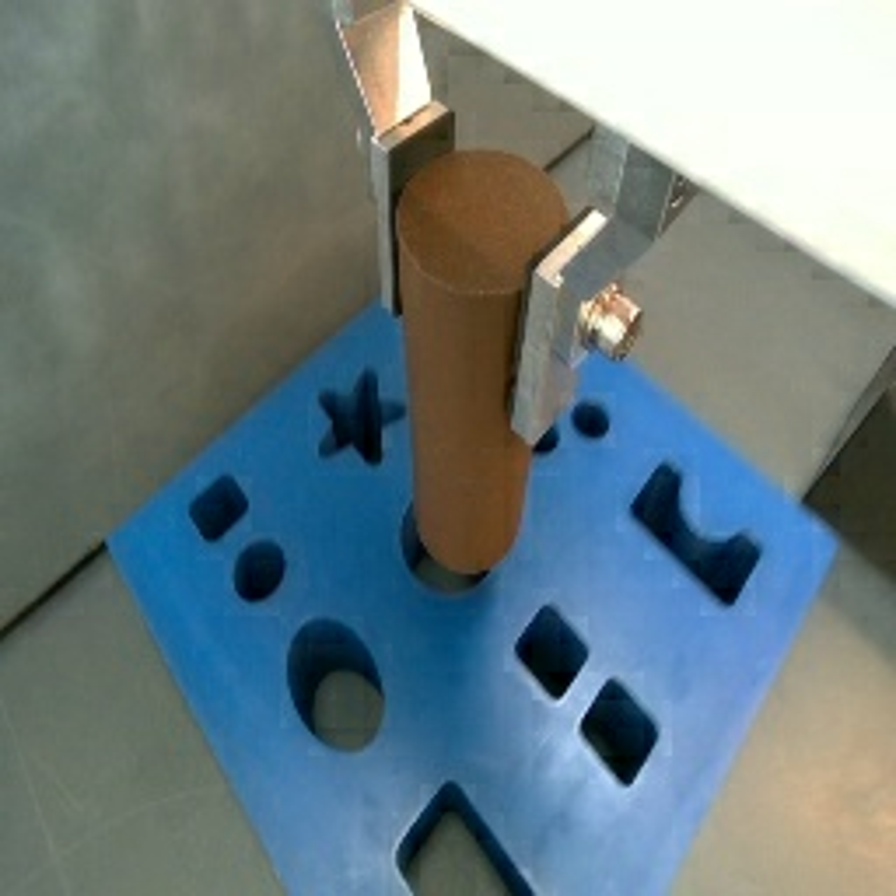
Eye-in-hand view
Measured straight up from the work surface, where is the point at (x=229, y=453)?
It's 5.0 cm up.
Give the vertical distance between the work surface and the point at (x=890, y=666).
Its height is 0.0 cm.
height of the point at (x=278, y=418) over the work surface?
It's 5.0 cm up.
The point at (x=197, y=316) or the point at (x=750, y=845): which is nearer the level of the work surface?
The point at (x=750, y=845) is lower.
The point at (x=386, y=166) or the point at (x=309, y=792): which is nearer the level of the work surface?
It's the point at (x=309, y=792).
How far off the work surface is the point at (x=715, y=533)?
It's 4.9 cm up.
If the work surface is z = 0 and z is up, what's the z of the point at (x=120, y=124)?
It's 11.0 cm up.
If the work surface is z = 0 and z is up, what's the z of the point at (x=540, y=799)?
It's 4.9 cm up.
